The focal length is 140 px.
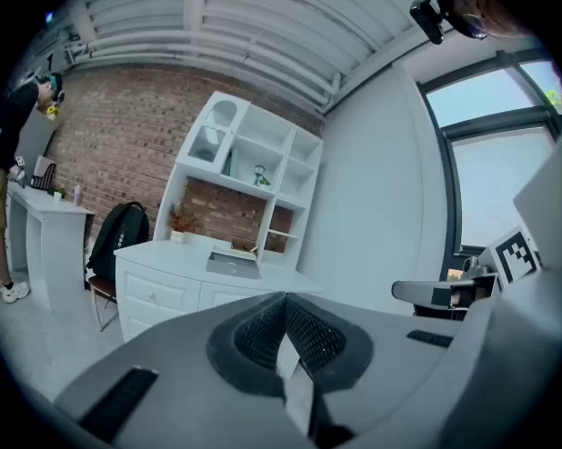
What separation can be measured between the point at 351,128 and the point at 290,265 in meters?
1.381

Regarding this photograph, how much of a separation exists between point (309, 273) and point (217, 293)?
83.4cm

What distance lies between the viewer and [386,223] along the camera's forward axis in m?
0.655

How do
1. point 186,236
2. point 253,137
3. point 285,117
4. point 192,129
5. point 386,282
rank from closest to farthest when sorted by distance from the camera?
point 386,282 < point 192,129 < point 186,236 < point 253,137 < point 285,117

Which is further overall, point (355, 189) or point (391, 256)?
point (355, 189)

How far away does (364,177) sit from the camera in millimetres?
862

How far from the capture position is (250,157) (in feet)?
3.598

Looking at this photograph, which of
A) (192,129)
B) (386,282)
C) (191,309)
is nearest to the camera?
(191,309)

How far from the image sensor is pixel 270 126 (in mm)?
1047

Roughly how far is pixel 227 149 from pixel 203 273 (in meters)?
0.753

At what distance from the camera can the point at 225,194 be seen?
111.1 cm

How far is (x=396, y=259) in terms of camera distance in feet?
1.837

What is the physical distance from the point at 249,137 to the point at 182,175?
64.3 cm

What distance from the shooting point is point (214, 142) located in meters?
0.778

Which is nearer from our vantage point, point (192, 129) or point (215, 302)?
point (215, 302)

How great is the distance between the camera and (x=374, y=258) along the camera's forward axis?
0.675 meters

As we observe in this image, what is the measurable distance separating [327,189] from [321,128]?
96.1 centimetres

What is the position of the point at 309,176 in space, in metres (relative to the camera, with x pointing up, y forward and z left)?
(0.419, 1.149, -0.249)

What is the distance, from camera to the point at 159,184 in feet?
2.935

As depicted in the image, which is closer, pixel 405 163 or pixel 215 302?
pixel 215 302

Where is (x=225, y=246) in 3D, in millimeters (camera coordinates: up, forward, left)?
(-179, 1053, 441)

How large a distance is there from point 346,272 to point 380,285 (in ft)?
0.812

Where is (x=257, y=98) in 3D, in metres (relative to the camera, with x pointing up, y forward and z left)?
(1.372, 1.177, 0.259)
